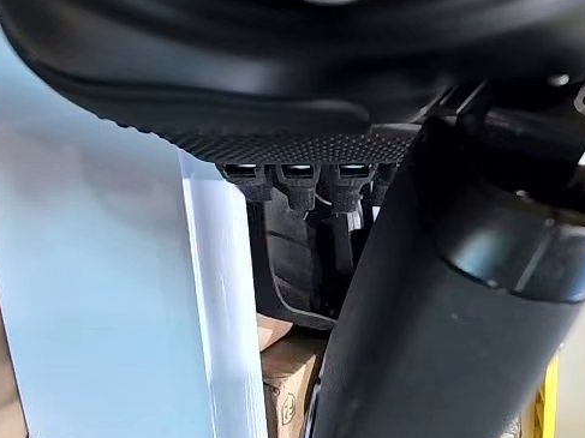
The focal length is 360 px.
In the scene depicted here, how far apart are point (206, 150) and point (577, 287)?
90 mm

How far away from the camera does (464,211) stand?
0.06m

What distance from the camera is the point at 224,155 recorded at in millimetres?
105

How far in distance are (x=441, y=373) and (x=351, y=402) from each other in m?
0.02

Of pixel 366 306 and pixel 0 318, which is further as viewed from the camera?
pixel 0 318

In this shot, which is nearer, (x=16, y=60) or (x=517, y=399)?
(x=517, y=399)

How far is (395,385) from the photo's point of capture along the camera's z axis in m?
0.08

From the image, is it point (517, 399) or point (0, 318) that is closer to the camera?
point (517, 399)

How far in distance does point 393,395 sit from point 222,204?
0.15 meters

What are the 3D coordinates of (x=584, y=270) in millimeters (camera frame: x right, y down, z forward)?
(50, 9, 58)

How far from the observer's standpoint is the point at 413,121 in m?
0.07

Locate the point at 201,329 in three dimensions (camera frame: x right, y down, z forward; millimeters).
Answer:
(-56, 68, 228)

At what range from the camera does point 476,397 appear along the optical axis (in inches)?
2.84

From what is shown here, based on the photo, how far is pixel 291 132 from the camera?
7.1 centimetres

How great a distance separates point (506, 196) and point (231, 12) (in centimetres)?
4.8

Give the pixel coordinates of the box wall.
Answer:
[93, 292]

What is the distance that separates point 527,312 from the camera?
6.3 centimetres

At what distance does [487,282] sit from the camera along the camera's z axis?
0.203 feet
